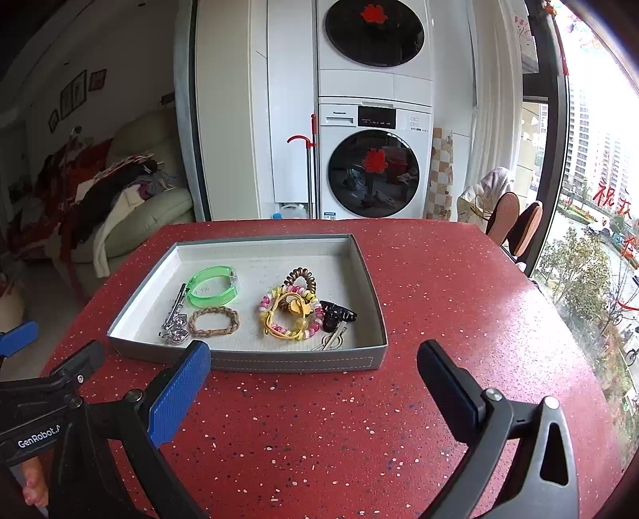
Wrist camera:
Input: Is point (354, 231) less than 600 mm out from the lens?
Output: yes
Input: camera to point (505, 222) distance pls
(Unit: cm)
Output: 68.9 cm
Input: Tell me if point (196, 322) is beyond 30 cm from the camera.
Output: no
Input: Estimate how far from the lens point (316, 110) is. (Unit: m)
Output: 1.046 m
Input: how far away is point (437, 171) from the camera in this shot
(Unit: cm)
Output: 117.8 cm
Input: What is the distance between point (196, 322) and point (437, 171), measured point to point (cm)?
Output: 139.7 cm
